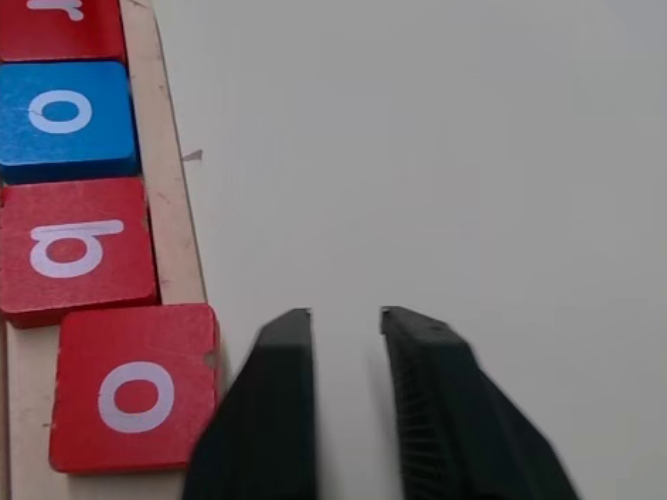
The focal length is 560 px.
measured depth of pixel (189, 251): 0.135 meters
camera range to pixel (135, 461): 0.099 meters
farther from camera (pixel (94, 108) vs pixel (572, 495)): Pixel (94, 108)
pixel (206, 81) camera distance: 0.165 meters
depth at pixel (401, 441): 0.099 meters
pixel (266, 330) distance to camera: 0.089 meters
